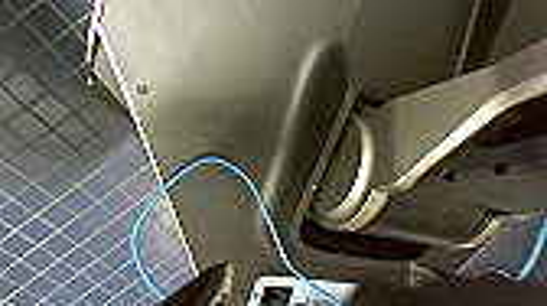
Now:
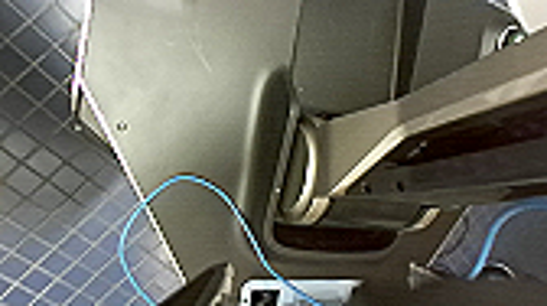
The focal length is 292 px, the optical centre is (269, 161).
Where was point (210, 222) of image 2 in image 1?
[231, 211]
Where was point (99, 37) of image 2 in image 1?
out of view
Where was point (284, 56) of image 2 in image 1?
[343, 28]
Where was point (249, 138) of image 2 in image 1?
[289, 119]
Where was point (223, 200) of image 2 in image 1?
[249, 188]
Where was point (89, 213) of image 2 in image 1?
[95, 169]
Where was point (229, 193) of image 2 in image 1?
[256, 182]
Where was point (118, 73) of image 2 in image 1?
[145, 22]
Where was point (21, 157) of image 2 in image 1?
[26, 101]
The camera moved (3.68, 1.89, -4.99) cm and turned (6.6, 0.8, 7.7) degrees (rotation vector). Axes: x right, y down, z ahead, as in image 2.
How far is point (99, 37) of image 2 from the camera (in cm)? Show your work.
In image 1: out of view, so can't triangulate
Estimated depth ≈ 29.7 cm
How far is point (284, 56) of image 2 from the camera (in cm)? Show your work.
In image 1: (343, 28)
Lens distortion: small
Corrected for the turn = (343, 28) rotated by (-6.6, -0.8, -7.7) degrees = (320, 59)
Disparity in x = 320 − 284 = 36 px
Pixels from centre = 320 − 269 = 51 px
Depth = (focal length × move right − pixels from centre × move ahead) / disparity = (292 × 3.68 − 51 × (-4.99)) / 36 = (1074.56 − (-254.49)) / 36 = 1329.05 / 36 = 36.9 cm
